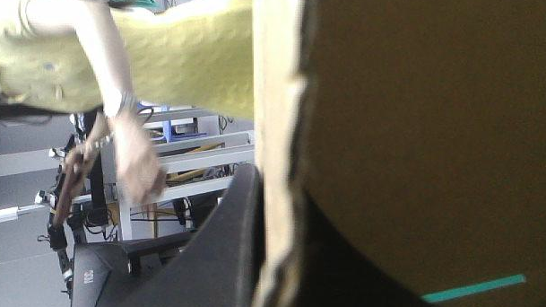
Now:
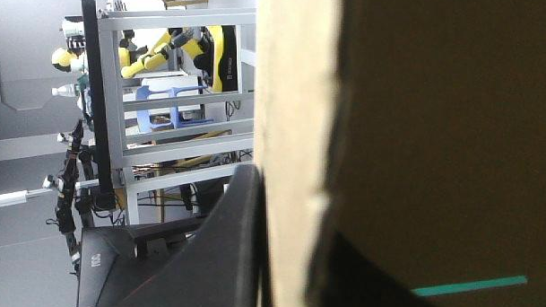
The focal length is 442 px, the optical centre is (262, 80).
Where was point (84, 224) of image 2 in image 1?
[76, 241]
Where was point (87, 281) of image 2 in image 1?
[80, 298]
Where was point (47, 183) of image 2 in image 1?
[39, 199]
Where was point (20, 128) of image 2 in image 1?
[11, 144]
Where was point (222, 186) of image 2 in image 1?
[216, 199]
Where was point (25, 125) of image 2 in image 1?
[16, 141]
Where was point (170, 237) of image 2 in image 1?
[164, 252]
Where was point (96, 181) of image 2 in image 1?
[88, 197]
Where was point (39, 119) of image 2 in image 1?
[31, 135]
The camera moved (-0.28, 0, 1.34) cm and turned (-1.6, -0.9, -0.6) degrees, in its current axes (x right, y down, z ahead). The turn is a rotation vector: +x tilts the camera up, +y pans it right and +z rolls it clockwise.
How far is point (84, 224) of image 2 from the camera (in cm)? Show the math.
In image 1: (76, 241)
Lens distortion: small
With the camera's turn undone = (76, 241) rotated by (1.6, 0.9, 0.6) degrees = (84, 224)
Parallax in x = 84 - 84 = 0 px, too small to triangulate
Estimated depth ≈ 178.4 cm
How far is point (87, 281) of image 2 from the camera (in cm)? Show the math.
In image 1: (80, 298)
Lens distortion: small
With the camera's turn undone = (80, 298) rotated by (1.6, 0.9, 0.6) degrees = (88, 280)
Parallax in x = 88 - 87 = 1 px, too small to triangulate
Estimated depth ≈ 130.9 cm
